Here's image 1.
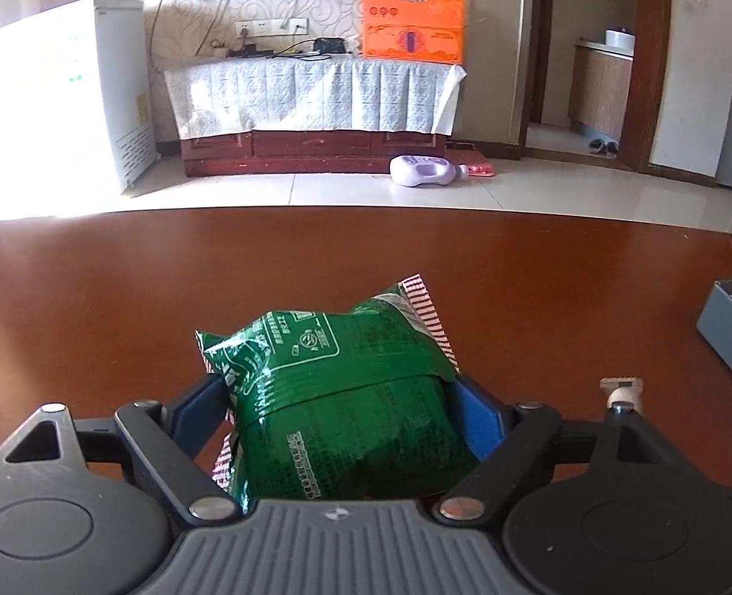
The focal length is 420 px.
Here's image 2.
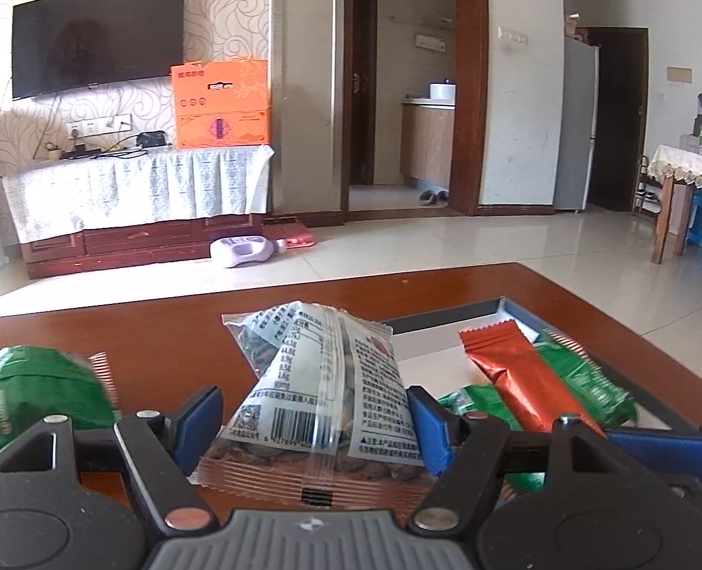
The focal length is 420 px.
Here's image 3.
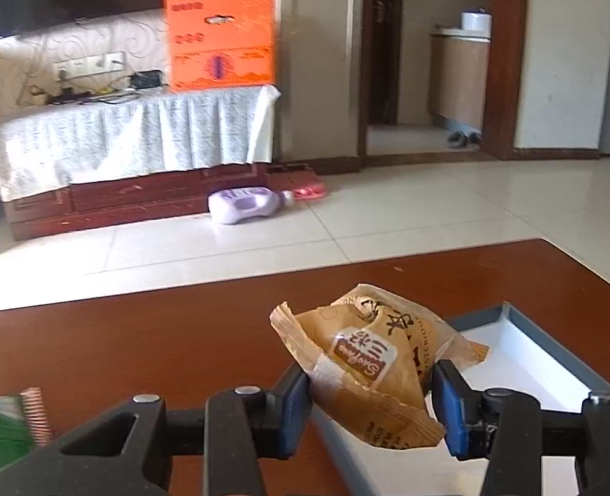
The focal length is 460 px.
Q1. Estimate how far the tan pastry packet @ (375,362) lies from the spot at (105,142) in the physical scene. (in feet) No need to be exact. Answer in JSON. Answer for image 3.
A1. {"estimate_ft": 6}

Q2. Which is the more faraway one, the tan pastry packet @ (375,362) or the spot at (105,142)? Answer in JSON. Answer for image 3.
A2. {"estimate": "spot at (105,142)"}

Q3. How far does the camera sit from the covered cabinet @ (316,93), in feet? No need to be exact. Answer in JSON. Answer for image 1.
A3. {"estimate_ft": 5}

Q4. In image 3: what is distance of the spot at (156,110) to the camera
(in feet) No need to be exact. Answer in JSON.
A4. {"estimate_ft": 5}

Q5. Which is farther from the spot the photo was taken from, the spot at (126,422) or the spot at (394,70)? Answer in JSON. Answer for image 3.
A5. {"estimate": "spot at (394,70)"}

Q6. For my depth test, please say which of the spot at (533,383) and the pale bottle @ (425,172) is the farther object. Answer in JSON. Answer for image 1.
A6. {"estimate": "pale bottle @ (425,172)"}

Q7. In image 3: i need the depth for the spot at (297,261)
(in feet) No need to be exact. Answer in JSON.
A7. {"estimate_ft": 5}

